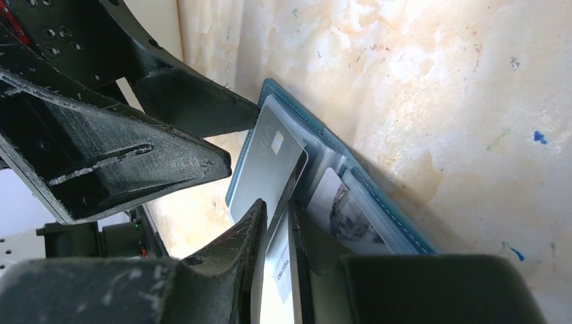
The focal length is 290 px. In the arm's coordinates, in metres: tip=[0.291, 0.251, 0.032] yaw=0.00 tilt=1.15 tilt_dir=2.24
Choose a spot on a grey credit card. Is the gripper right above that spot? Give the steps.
Grey credit card: at (274, 156)
Going straight down, the gripper lands at: (282, 203)
Error right in the image ≈ -0.008 m
Error up in the image ≈ 0.023 m
Image right, in the arm's axes = (cos(yaw), sin(yaw)) = (cos(0.00), sin(0.00)) = (1.000, 0.000)
Image up, in the arm's axes = (-sin(yaw), cos(yaw)) = (0.000, 1.000)
Move = error right × image right + error up × image up = -0.008 × (1.000, 0.000) + 0.023 × (0.000, 1.000) = (-0.008, 0.023) m
New position = tip + move = (0.291, 0.251) + (-0.008, 0.023) = (0.283, 0.274) m
Distance to move = √((-0.008)² + 0.023²) = 0.024 m
Lined up (within 0.02 m)? 0.024 ≥ 0.02, so no
